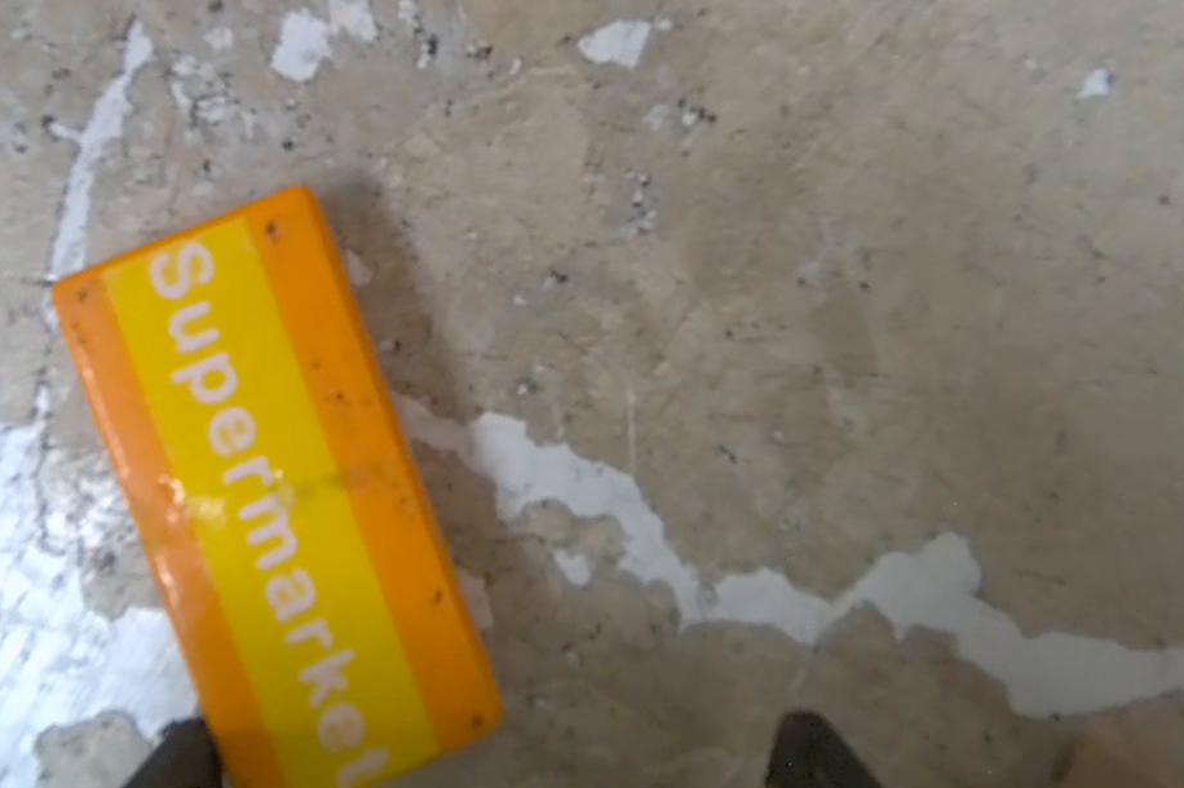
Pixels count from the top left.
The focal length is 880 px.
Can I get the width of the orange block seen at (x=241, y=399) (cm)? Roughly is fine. 3
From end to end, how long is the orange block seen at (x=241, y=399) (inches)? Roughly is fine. 2
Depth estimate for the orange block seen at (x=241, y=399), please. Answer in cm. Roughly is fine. 9
